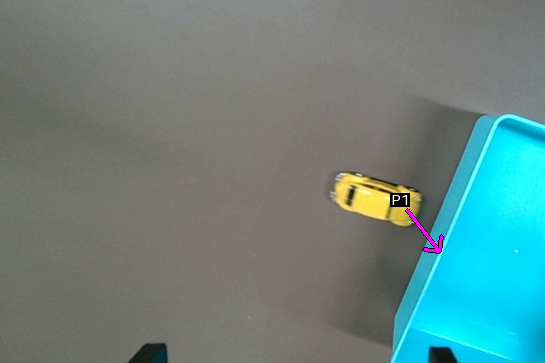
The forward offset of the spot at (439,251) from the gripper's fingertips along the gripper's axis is 29 centimeters.
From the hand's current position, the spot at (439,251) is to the right.
